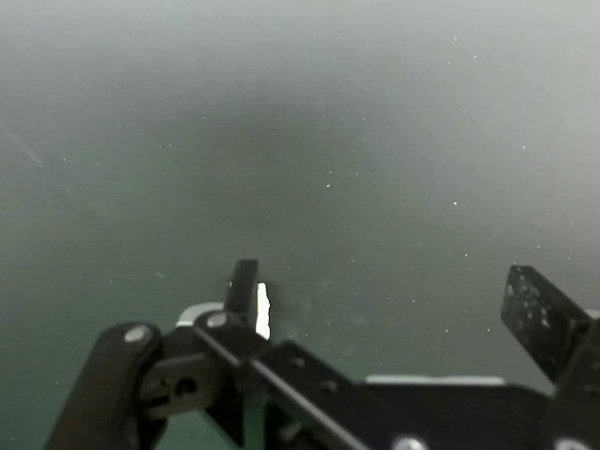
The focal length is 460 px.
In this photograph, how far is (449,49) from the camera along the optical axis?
0.378 metres

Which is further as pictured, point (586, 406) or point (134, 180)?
point (134, 180)

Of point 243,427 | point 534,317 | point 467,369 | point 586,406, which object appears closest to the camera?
point 586,406

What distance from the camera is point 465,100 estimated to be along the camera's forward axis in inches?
15.61

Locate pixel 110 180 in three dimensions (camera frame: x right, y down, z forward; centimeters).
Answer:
(-17.4, -4.1, 42.2)

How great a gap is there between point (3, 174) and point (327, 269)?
0.316 meters

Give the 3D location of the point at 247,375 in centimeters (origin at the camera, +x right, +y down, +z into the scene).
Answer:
(-1.1, 3.1, 9.3)

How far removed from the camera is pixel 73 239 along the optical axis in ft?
1.470

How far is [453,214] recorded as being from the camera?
1.457 feet

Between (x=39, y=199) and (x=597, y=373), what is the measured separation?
1.500 ft

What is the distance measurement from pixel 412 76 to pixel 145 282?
324mm

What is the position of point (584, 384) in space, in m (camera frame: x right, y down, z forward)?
(0.054, 0.030, 0.087)

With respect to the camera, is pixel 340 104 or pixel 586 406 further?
pixel 340 104

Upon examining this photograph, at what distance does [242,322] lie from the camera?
11.7 cm

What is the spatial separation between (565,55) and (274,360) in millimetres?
403

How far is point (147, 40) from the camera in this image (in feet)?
1.214

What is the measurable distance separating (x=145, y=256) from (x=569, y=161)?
1.353 ft

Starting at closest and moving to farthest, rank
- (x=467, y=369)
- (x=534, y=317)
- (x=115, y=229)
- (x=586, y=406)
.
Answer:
(x=586, y=406), (x=534, y=317), (x=115, y=229), (x=467, y=369)

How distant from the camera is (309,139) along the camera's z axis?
409mm

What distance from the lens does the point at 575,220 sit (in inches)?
17.70

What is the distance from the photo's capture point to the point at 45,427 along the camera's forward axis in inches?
22.21

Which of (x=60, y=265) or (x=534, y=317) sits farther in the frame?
(x=60, y=265)

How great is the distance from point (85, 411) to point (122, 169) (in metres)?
0.366
